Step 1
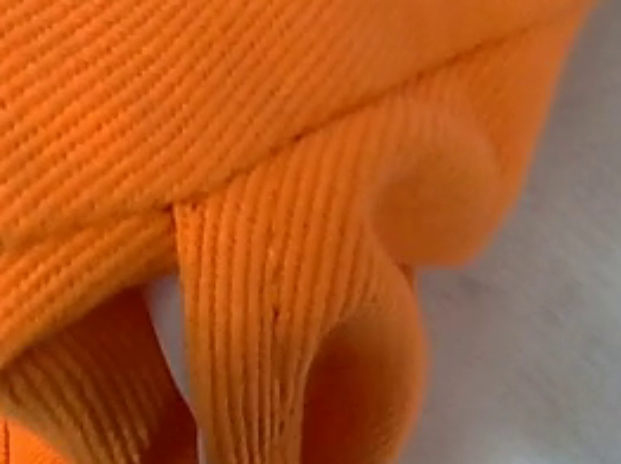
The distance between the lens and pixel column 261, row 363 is 0.083 m.
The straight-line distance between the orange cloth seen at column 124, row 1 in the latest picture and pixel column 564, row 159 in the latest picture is 0.116 m.
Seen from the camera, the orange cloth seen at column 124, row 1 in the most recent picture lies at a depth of 0.083 m.
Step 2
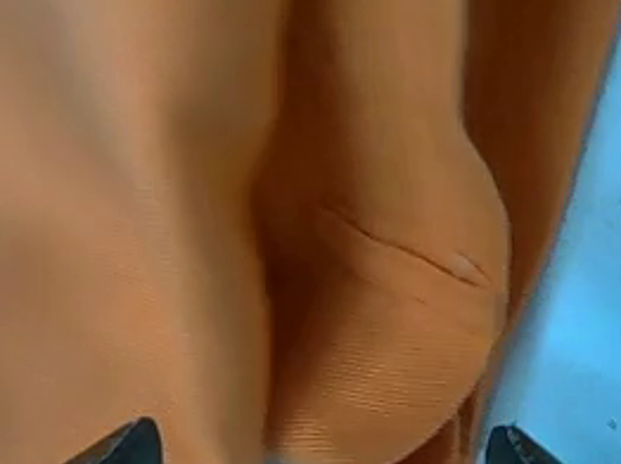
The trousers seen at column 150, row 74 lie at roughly 0.172 m from the camera.
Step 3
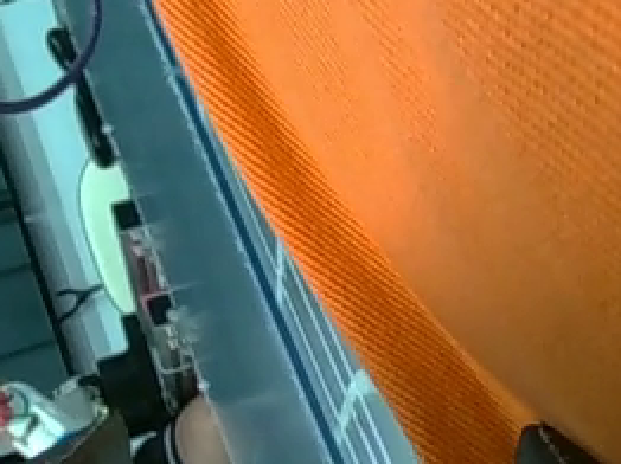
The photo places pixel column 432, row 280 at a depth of 0.150 m.
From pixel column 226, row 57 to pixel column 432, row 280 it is 0.056 m.
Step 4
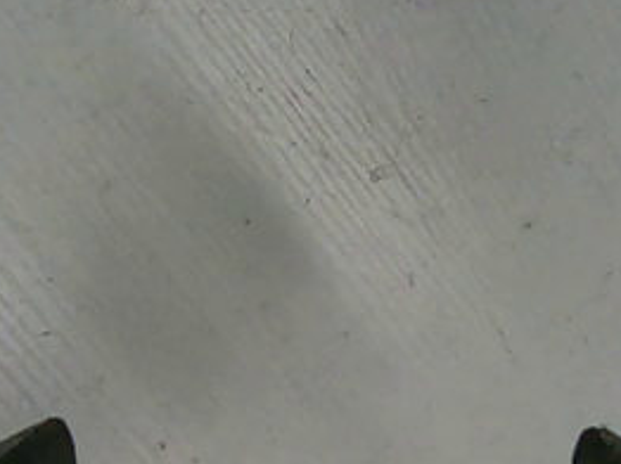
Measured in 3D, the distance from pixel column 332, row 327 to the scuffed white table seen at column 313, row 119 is 0.058 m.
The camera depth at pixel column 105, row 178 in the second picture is 0.211 m.
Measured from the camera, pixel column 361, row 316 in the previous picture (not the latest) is 0.165 m away.
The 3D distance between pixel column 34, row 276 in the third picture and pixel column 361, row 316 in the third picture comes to 2.607 m.
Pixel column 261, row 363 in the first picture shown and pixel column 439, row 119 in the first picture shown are 0.032 m apart.
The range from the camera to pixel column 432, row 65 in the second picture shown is 0.163 m.
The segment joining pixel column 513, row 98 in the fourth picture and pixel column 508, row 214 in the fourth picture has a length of 0.033 m.
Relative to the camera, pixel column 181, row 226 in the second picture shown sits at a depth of 0.181 m.
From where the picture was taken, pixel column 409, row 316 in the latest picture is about 0.268 m away.
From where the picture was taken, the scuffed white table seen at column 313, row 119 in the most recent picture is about 0.257 m away.
